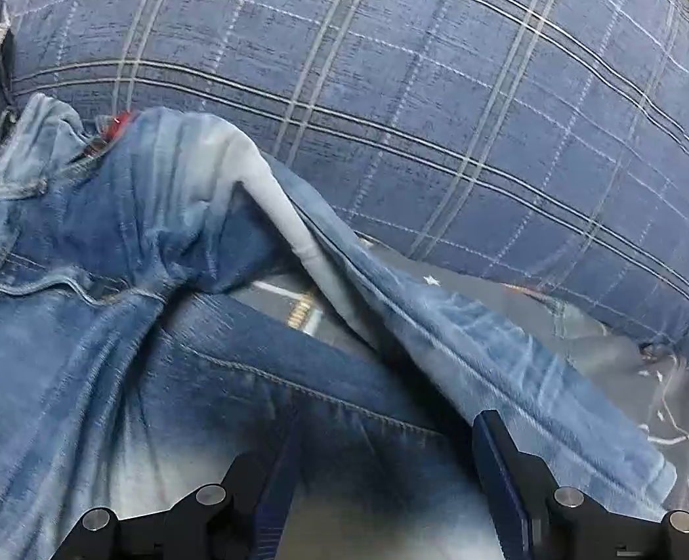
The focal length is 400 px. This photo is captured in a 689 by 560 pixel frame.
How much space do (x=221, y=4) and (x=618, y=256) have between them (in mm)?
465

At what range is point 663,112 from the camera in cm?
30.9

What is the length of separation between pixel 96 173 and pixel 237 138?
94 millimetres

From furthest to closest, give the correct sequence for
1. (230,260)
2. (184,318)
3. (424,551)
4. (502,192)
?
(502,192), (230,260), (184,318), (424,551)

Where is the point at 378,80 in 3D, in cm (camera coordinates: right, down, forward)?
(2.3, -16.2, 30.0)

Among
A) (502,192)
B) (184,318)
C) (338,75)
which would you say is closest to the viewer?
(184,318)

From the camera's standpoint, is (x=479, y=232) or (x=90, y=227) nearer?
(x=90, y=227)

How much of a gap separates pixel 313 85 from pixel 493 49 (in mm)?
154

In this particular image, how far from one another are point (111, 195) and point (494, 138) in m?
0.302

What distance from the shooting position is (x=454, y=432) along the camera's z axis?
22.0 centimetres

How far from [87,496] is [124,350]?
0.218 ft

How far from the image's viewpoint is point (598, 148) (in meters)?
0.329

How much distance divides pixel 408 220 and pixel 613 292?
0.268 metres

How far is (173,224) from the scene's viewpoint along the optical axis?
22.1cm

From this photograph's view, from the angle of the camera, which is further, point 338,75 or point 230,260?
point 338,75

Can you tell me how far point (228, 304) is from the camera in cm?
22.5

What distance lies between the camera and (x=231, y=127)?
23.1 centimetres

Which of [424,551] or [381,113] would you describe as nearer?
[424,551]

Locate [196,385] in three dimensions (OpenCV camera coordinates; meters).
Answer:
(-0.074, 0.050, 0.185)

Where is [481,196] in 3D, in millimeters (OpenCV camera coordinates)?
(123, -79, 352)

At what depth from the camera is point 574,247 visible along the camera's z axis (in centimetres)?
37.7

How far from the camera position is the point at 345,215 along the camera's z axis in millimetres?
367

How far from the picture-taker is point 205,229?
0.759 feet
